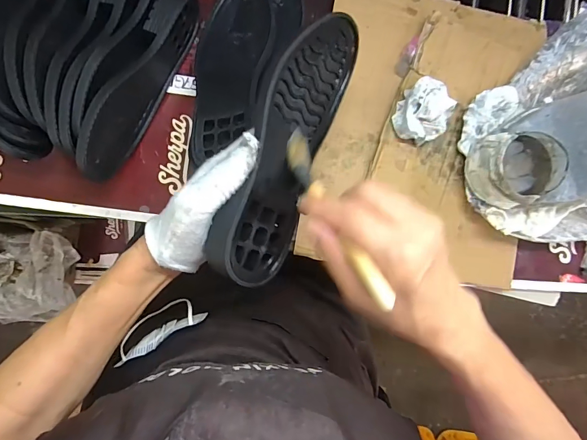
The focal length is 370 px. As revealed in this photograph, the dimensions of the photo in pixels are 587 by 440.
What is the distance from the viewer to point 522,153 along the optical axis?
39.5 centimetres

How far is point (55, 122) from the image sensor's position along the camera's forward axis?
0.326 m

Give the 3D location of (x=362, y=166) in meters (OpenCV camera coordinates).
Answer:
(0.076, -0.060, 0.409)

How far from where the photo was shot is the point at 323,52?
29.5cm

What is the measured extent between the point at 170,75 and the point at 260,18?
11.7cm

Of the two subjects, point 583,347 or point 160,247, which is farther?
point 583,347

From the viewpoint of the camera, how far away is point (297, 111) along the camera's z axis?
29.1cm

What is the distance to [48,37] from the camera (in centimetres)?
33.7

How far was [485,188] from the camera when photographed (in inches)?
15.09

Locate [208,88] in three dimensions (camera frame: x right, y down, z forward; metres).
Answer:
(-0.085, -0.131, 0.370)

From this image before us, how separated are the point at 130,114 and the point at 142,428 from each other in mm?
298

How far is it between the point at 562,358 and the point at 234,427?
1545 millimetres

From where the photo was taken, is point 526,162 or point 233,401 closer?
point 233,401

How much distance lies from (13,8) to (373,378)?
0.565m

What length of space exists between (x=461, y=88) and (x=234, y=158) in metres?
0.308

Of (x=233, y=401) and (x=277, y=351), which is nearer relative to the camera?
(x=233, y=401)

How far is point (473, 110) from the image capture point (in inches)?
15.97

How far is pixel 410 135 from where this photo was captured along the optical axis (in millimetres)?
392

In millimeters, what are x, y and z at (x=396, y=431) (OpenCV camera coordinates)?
(67, 138, 241)

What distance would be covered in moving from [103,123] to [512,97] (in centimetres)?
42.7

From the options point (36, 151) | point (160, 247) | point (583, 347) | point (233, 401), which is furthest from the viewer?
point (583, 347)

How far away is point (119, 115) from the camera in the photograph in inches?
14.18

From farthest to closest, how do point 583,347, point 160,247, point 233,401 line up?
1. point 583,347
2. point 160,247
3. point 233,401
